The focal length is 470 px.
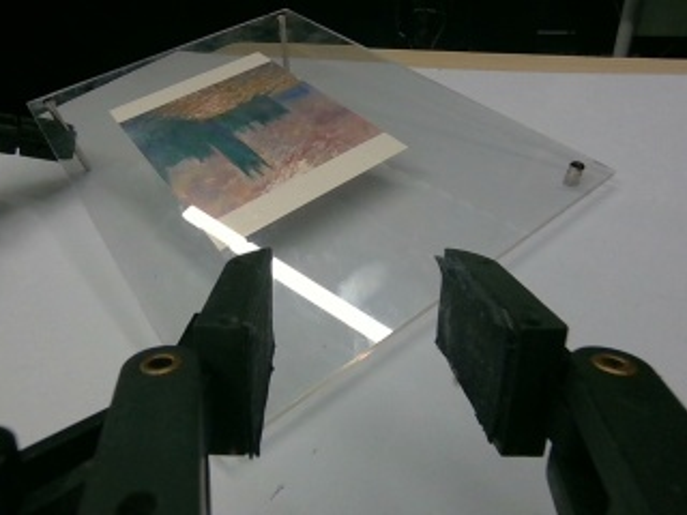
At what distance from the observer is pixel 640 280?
21.7 cm

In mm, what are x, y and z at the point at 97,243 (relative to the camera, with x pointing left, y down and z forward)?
(169, -10, 309)

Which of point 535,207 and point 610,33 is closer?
point 535,207

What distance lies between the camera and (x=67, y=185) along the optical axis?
1.265 ft

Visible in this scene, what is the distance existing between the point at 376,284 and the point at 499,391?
16.3 cm

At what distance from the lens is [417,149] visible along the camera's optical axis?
32.6 centimetres

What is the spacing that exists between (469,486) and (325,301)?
0.107m

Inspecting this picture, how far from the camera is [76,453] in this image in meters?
0.064

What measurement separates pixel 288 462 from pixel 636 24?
5.391ft

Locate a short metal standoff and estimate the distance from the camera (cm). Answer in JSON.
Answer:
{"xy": [574, 174], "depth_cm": 27.4}

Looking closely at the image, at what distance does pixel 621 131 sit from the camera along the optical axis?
1.016 feet

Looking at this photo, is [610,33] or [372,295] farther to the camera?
[610,33]

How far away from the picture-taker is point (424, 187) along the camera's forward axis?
0.295 meters

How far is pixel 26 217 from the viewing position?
354mm

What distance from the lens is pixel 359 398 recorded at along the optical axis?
0.623ft

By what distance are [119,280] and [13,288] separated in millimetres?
75

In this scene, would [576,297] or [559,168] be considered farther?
[559,168]

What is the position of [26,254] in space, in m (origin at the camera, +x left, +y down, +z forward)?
(0.222, -0.002, 0.312)
